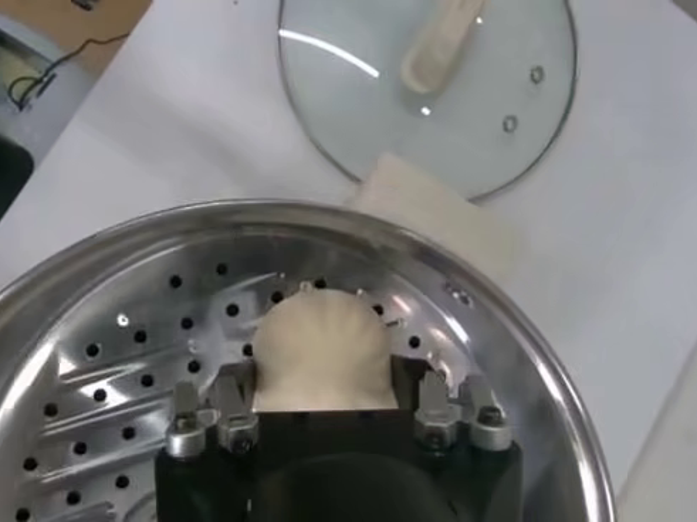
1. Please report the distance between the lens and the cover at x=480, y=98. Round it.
0.43 m
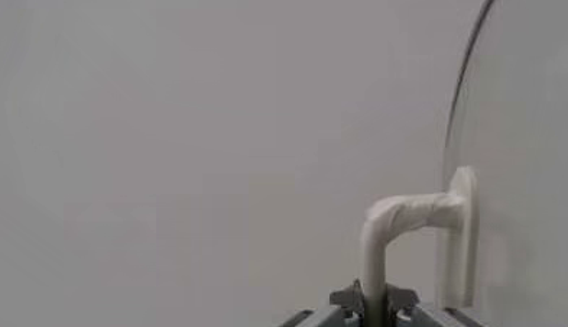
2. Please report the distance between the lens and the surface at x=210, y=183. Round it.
0.62 m
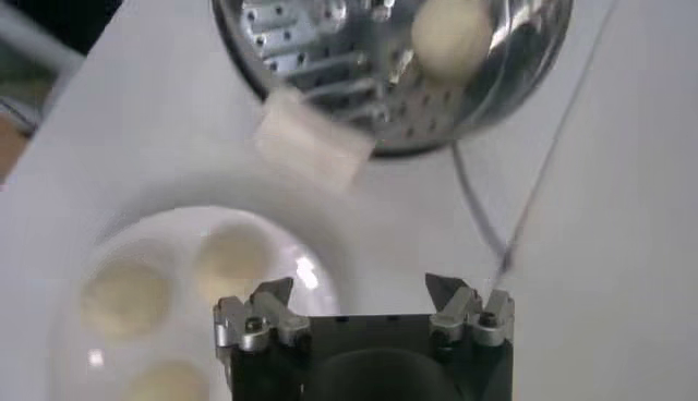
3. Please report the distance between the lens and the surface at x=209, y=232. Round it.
0.41 m
